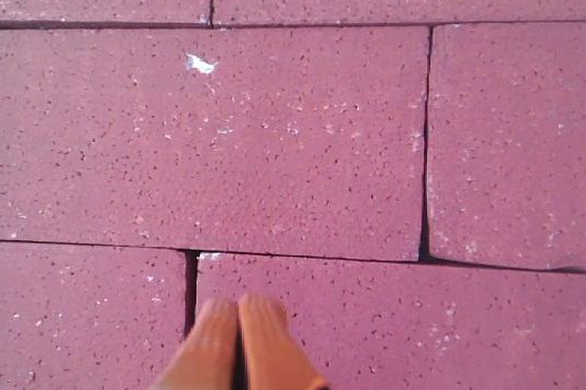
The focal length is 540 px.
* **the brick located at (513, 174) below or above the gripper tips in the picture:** above
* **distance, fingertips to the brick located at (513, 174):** 20 centimetres
